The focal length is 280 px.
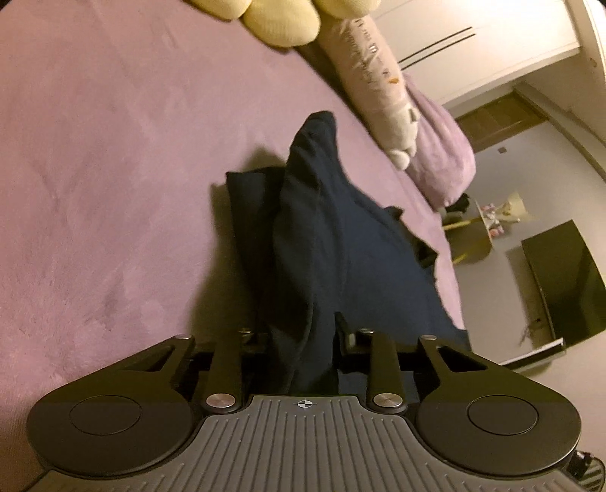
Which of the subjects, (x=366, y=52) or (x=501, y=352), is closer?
(x=366, y=52)

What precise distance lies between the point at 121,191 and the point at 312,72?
526 millimetres

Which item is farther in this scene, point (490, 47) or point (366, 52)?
point (490, 47)

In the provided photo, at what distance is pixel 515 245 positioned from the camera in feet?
6.278

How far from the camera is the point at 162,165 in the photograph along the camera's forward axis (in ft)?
0.541

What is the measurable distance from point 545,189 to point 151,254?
9.715 ft

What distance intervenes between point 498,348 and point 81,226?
88.46 inches

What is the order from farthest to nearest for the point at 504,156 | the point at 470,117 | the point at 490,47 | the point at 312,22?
the point at 470,117 → the point at 504,156 → the point at 490,47 → the point at 312,22

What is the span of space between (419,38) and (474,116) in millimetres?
2212

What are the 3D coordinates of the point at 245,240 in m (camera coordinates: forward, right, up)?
(0.176, -0.038, 0.006)

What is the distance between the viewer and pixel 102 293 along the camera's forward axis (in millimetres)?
109

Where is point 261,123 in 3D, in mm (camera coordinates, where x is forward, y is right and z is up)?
(284, -48, 138)

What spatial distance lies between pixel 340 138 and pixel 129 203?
392mm

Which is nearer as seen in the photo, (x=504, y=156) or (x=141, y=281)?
(x=141, y=281)

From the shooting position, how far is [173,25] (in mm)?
218

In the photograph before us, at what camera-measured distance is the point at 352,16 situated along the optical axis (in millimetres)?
410

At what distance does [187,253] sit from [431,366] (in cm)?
14.2

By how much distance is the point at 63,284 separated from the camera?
93mm

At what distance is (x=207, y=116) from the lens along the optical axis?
8.62 inches

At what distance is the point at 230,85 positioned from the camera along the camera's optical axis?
266 millimetres

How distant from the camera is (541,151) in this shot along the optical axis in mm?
2084

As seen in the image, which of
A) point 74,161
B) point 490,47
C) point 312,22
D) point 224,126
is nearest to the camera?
point 74,161

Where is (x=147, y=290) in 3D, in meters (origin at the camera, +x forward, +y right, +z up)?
(0.130, -0.082, -0.021)
